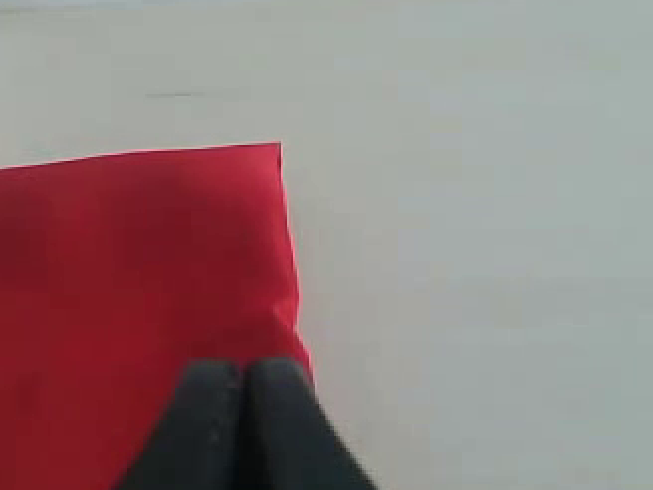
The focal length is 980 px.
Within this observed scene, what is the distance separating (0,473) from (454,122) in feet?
0.976

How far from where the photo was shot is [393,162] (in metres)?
0.496

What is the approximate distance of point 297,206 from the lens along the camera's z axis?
1.536 ft

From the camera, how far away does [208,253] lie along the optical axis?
407mm

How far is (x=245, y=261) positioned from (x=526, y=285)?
117 millimetres

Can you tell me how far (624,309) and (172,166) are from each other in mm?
200

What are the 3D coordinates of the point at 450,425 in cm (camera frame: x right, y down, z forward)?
(4.3, 6.3, 36.1)

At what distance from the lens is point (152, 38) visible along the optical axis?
24.29 inches

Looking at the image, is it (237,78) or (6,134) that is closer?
(6,134)

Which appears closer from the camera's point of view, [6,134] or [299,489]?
[299,489]

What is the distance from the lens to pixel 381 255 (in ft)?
1.435

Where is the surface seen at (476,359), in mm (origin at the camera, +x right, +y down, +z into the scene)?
(56, 43, 386)

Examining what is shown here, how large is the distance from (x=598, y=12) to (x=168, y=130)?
0.287 meters

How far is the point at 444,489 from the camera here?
0.339 m

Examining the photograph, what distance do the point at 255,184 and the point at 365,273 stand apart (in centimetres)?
6.2

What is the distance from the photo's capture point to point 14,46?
0.612 meters

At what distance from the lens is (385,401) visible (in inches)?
14.53

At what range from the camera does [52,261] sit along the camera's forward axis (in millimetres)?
418

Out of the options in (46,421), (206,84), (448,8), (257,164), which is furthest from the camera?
(448,8)

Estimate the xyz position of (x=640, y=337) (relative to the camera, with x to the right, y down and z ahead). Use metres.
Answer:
(0.119, 0.034, 0.396)

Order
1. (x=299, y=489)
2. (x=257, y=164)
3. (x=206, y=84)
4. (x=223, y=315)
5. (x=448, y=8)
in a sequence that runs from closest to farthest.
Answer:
1. (x=299, y=489)
2. (x=223, y=315)
3. (x=257, y=164)
4. (x=206, y=84)
5. (x=448, y=8)

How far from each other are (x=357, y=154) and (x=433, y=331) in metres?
0.135

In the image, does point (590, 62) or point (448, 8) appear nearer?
point (590, 62)
